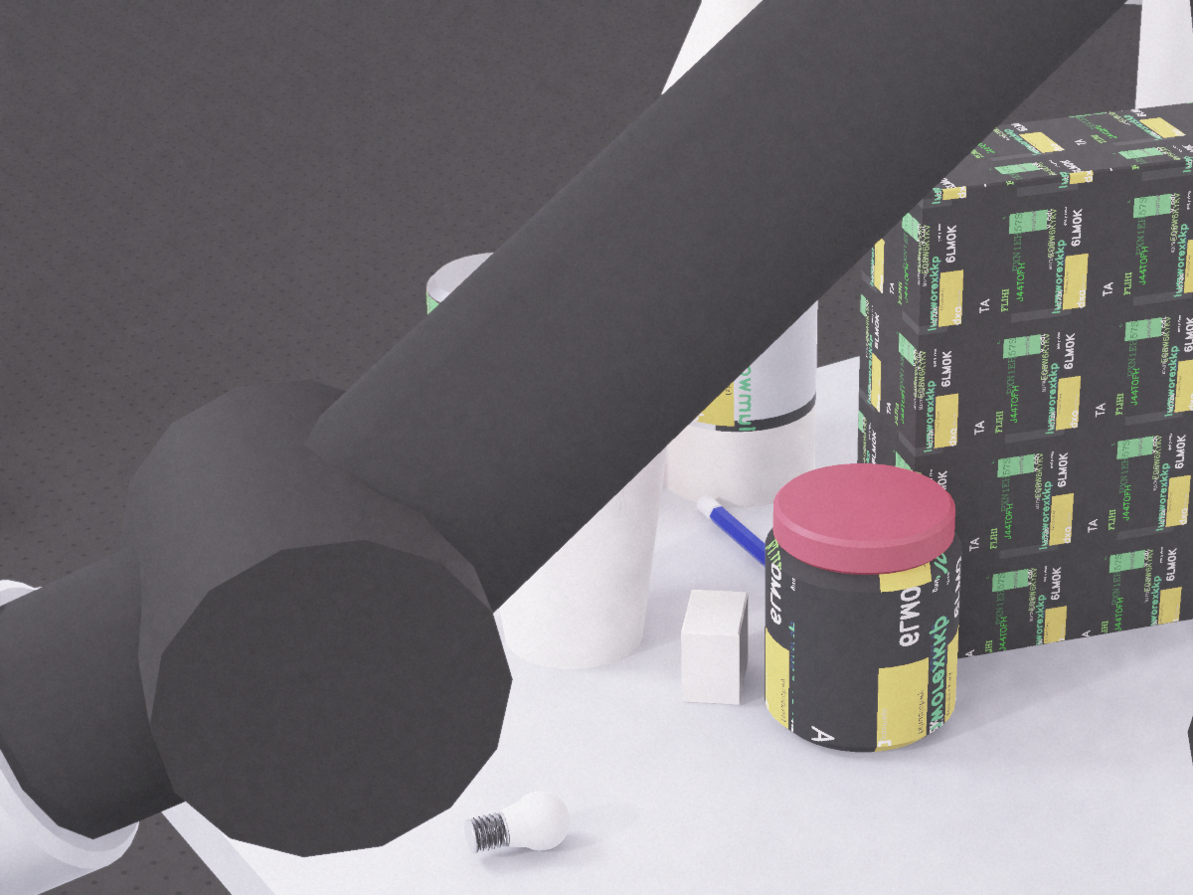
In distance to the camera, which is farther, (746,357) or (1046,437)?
(1046,437)

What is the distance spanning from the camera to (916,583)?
1068 millimetres

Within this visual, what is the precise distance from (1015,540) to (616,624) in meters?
0.172

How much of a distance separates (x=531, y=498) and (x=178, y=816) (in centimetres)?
53.9

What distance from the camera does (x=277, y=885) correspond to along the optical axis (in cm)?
102.8

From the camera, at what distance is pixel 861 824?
1.056 m

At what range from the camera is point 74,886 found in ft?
7.488

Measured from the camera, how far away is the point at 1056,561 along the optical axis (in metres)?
1.160

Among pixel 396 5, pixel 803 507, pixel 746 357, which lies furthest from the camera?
pixel 396 5

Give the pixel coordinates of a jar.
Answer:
[862, 607]

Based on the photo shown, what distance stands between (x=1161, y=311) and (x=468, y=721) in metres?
0.596

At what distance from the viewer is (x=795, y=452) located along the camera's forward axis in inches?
51.21

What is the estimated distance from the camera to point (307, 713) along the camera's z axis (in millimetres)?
589

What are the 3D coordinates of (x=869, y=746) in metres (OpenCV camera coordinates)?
(0.110, 0.120, 1.094)

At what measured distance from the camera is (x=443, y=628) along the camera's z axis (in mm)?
588

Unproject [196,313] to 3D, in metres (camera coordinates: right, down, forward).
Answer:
(-0.498, -0.167, 3.393)

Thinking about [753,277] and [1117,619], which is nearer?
[753,277]

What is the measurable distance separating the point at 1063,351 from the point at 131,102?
3.194 meters
